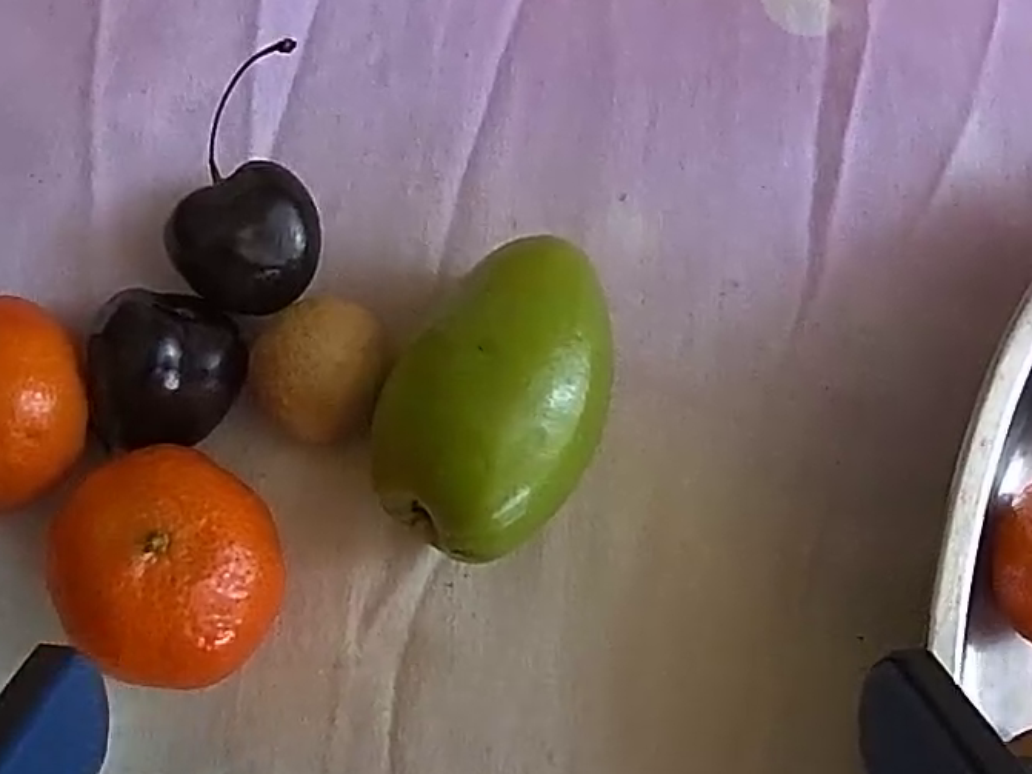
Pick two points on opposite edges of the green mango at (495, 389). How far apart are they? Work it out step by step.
Real size ≈ 3.5 cm
Opposite edges: (417, 335), (593, 456)
Size in the image = sqrt((593 - 417)^2 + (456 - 335)^2) = 214 px
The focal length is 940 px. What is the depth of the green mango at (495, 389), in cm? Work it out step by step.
Depth = focal length * real size / size in the image = 940 * 3.5 / 214 = 15.4 cm
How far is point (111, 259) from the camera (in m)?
0.174
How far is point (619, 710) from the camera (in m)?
0.165
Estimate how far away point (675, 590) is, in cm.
17.2
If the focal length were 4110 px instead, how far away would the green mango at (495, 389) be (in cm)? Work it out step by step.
Depth = focal length * real size / size in the image = 4110 * 3.5 / 214 = 67.2 cm
